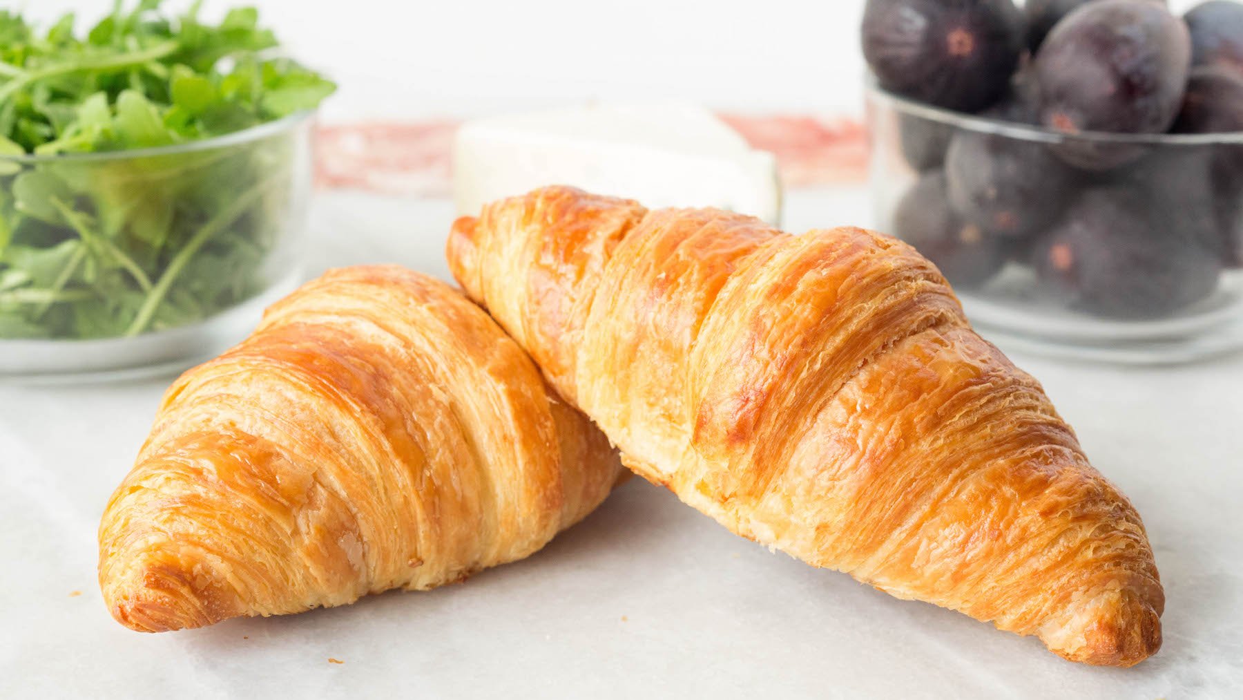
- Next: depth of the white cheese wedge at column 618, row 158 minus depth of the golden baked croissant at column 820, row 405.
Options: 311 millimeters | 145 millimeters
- 145 millimeters
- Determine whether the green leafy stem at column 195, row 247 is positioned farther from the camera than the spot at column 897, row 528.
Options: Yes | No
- Yes
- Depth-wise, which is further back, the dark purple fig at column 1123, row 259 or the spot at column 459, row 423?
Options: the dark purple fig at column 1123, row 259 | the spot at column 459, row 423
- the dark purple fig at column 1123, row 259
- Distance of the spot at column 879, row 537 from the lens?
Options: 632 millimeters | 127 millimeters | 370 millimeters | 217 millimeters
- 370 millimeters
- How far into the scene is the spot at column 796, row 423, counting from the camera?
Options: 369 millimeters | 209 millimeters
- 369 millimeters
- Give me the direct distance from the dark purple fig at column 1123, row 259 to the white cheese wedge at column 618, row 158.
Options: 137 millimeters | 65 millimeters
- 137 millimeters
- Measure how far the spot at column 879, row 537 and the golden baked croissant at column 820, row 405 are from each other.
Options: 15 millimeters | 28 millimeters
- 28 millimeters
